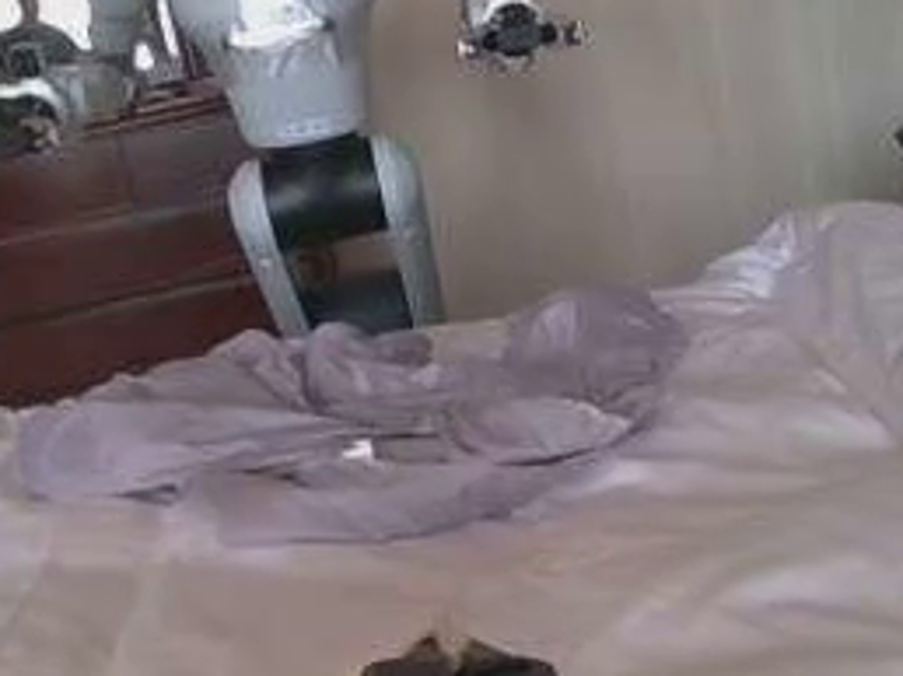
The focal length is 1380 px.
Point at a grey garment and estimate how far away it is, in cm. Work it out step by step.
Location: (334, 436)
Edge pixels: (26, 474), (658, 392)
Size in the image = sqrt((658 - 26)**2 + (474 - 392)**2) = 637 px
True size ~ 56.9 cm
Depth = focal length * true size / size in the image = 1380 * 56.9 / 637 = 123.3 cm
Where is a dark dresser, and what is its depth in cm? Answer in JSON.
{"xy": [15, 278], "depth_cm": 305.8}
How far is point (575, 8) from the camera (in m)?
3.413
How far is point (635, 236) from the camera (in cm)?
354.0
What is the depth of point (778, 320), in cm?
139.1
